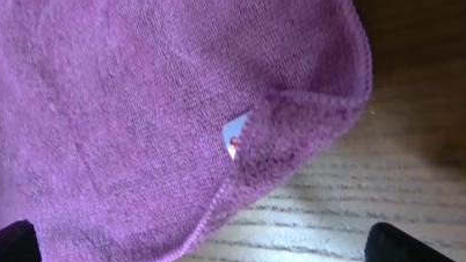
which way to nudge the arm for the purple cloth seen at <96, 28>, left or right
left
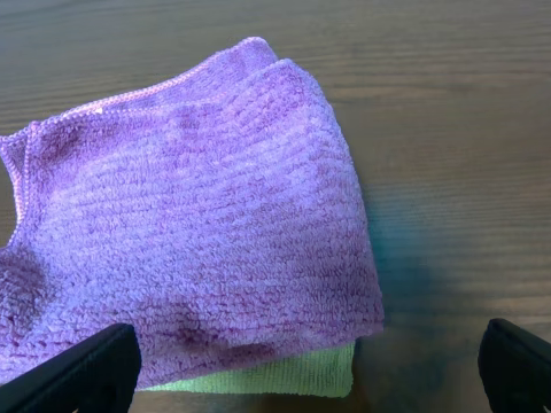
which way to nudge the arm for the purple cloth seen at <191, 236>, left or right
left
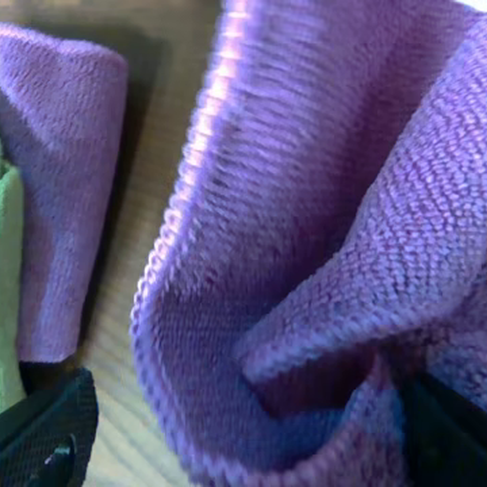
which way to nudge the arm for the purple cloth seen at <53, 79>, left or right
left
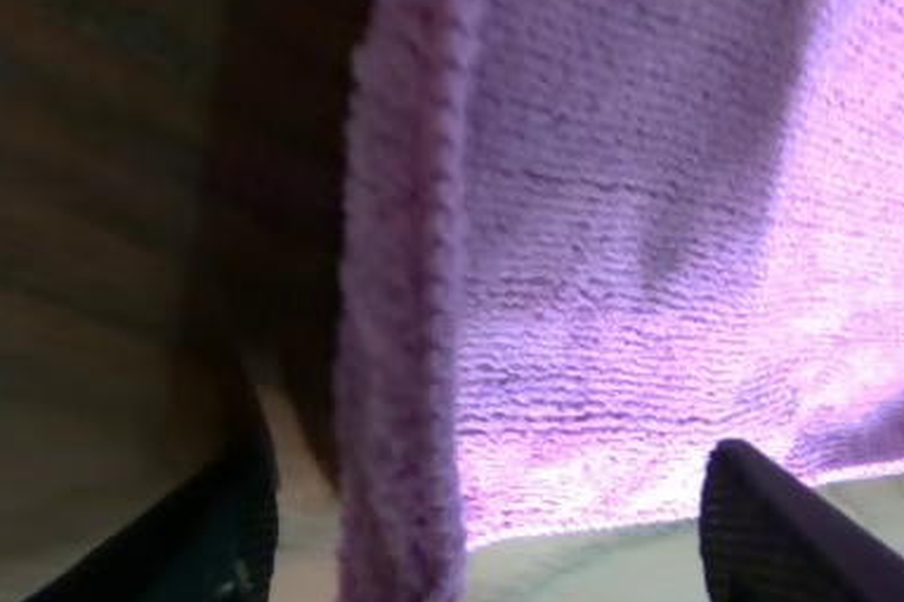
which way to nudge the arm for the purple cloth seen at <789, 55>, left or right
right
